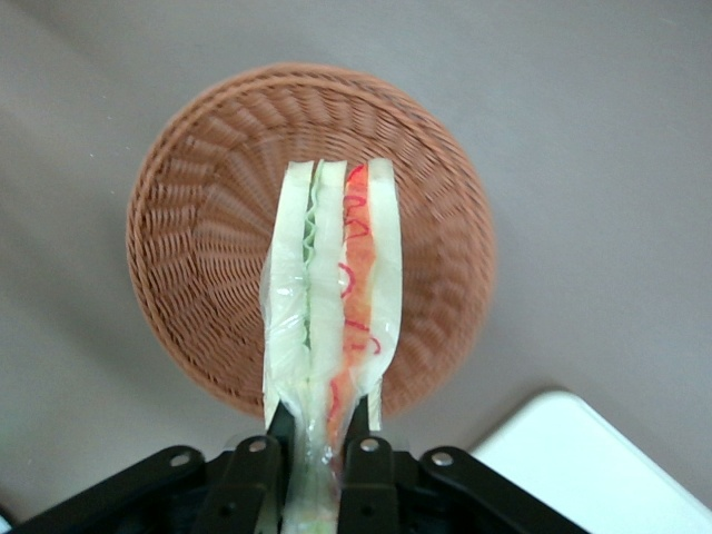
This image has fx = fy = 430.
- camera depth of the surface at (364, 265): 15.8 centimeters
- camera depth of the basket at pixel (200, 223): 38.3 centimeters
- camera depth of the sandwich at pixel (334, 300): 15.1 centimeters
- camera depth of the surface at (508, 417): 41.5 centimeters
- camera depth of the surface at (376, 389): 14.9 centimeters
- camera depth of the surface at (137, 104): 37.4 centimeters
